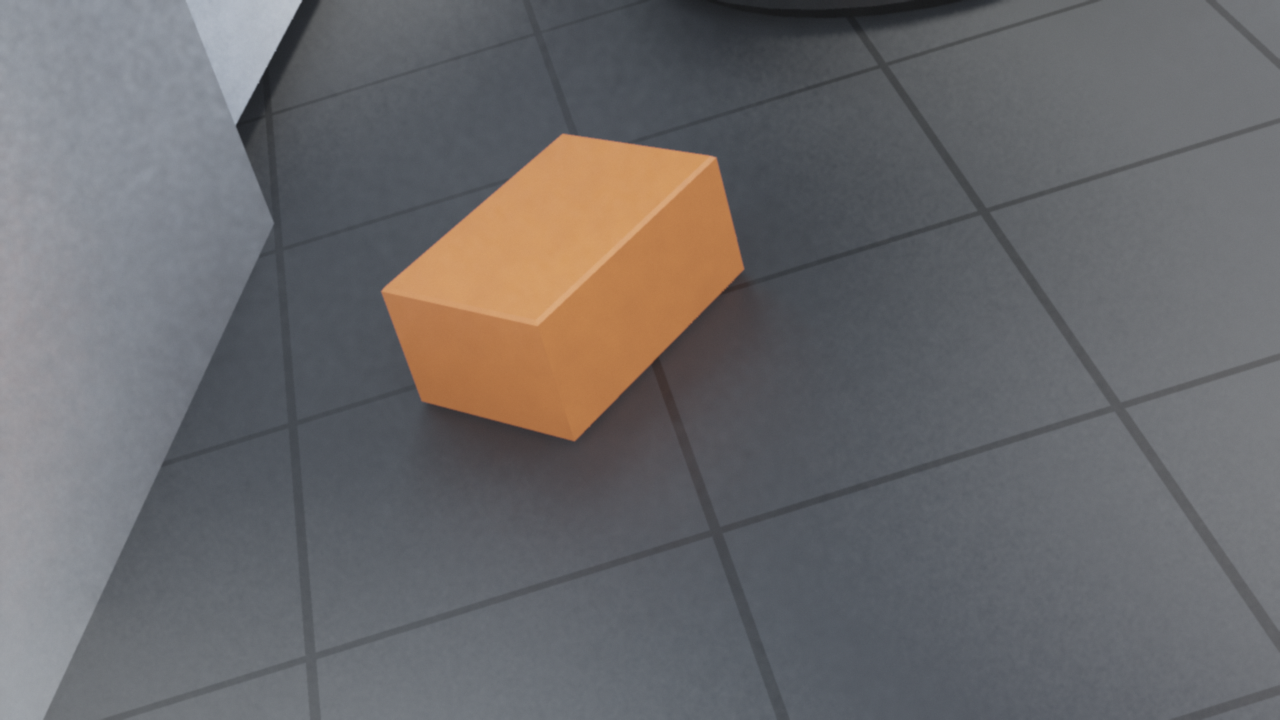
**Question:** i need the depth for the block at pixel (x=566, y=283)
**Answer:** about 30.3 centimetres

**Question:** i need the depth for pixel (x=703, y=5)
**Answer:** about 42.0 centimetres

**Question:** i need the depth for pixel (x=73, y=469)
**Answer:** about 30.3 centimetres

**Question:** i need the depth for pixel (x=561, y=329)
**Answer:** about 30.1 centimetres

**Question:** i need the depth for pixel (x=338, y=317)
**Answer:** about 35.4 centimetres

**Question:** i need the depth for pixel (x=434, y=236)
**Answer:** about 36.9 centimetres

